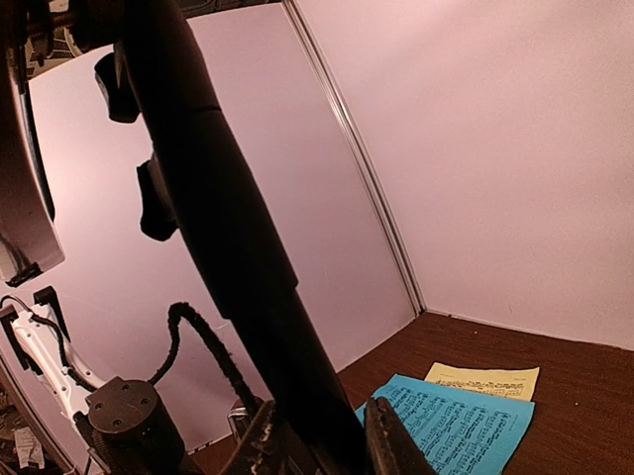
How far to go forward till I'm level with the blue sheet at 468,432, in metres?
Roughly 0.191 metres.

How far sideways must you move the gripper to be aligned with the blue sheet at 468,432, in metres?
Maybe 0.212 metres right.

